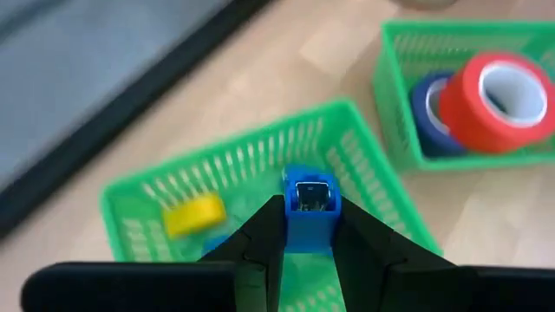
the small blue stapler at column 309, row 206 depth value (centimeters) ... 9
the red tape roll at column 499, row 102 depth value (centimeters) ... 18
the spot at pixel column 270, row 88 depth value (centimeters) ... 24
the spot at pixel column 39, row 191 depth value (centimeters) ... 18
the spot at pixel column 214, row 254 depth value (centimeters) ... 6
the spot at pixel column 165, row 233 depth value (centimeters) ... 18
